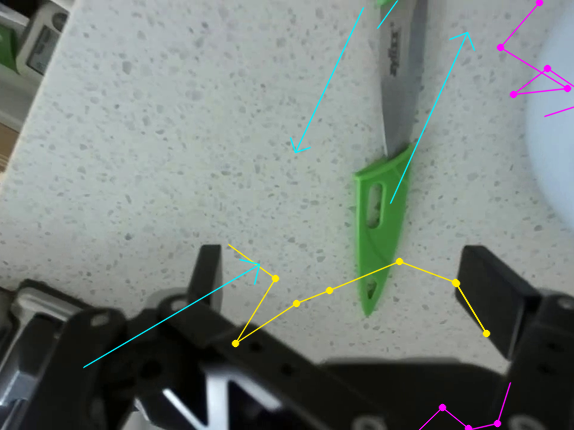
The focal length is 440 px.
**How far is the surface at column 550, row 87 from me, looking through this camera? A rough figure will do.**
195 mm.

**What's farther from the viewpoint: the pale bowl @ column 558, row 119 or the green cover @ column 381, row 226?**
The green cover.

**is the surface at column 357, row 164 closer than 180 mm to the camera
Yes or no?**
No.

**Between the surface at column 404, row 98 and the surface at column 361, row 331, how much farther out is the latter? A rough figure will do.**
58 mm.

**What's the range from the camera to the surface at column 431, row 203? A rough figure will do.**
245 mm.

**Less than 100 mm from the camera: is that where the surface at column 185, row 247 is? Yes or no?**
No.

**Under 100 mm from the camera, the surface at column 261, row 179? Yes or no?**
No.

